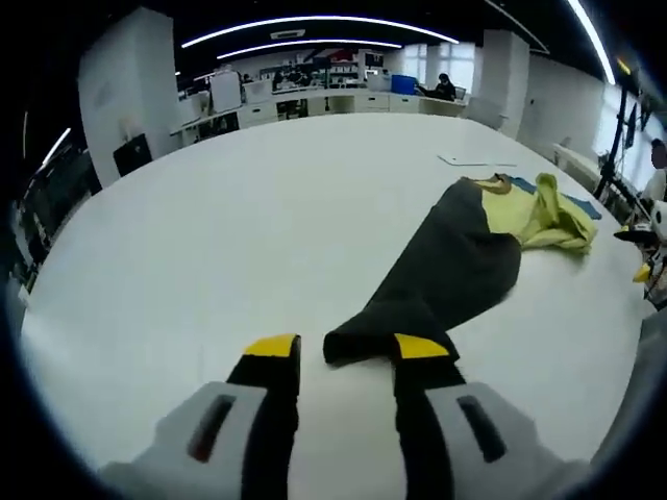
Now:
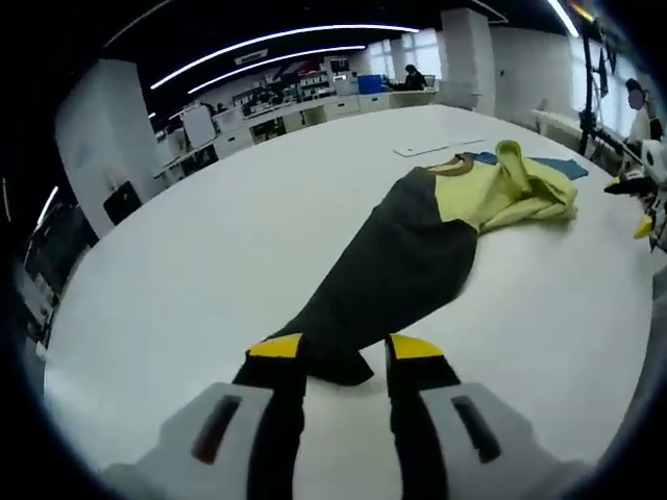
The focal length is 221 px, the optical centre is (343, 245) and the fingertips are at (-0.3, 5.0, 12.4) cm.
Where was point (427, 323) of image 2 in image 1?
[475, 323]
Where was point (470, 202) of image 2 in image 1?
[513, 221]
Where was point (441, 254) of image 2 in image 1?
[490, 264]
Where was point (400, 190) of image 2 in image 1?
[453, 195]
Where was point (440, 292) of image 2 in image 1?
[492, 296]
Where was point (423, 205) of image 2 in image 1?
[475, 215]
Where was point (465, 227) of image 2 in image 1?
[511, 242]
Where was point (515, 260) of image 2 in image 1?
[542, 281]
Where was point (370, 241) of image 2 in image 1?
[433, 239]
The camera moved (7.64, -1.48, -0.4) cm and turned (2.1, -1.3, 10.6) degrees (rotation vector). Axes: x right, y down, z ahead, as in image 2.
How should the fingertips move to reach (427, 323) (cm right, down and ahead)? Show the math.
In image 1: (475, 323)
Lens distortion: too large to triangulate
Estimated depth: about 17.0 cm
Right of the camera: about 7.2 cm
Down from the camera: about 6.6 cm
From the fingertips = (right, down, depth) - fingertips = (7.2, 6.6, 17.0) - (-0.3, 5.0, 12.4) = (7.5, 1.6, 4.6) cm
If I closed now, would that point be between the fingertips? no
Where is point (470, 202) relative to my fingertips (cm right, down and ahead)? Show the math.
In image 1: (513, 221)
Lens distortion: too large to triangulate
Estimated depth: about 25.8 cm
Right of the camera: about 17.2 cm
Down from the camera: about -5.9 cm
From the fingertips = (right, down, depth) - fingertips = (17.2, -5.9, 25.8) - (-0.3, 5.0, 12.4) = (17.5, -10.9, 13.4) cm
If I closed now, would that point be between the fingertips? no
